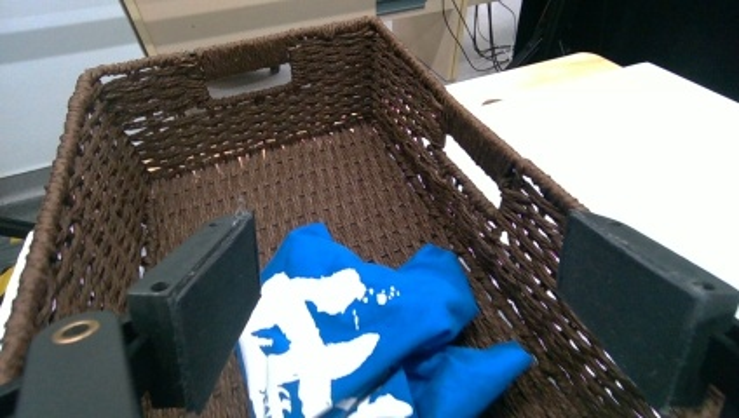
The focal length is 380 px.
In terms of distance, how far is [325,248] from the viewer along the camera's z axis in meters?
0.270

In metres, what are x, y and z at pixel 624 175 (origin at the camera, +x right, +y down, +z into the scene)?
(0.260, -0.035, 0.384)

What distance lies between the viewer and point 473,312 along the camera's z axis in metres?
0.247

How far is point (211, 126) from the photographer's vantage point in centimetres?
37.2

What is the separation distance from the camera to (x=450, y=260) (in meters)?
0.279

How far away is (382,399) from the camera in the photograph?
19.4 centimetres

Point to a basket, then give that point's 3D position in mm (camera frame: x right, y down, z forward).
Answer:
[349, 96], at (-22, -123, 412)

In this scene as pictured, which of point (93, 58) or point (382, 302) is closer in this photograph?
point (382, 302)

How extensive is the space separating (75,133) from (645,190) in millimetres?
479

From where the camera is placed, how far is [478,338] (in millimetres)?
263

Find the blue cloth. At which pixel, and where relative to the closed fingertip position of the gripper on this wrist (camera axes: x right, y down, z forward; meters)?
[366, 331], offset (-0.011, 0.061, 0.099)

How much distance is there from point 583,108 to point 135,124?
0.499m

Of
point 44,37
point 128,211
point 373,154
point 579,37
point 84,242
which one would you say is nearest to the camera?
point 84,242

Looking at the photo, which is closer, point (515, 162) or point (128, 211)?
point (515, 162)

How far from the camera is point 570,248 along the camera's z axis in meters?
0.091

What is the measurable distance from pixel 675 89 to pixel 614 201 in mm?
272

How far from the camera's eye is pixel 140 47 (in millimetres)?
1163

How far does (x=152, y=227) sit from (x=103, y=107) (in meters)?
0.107

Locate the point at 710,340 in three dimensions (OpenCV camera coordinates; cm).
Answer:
(5.6, 2.2, 6.2)
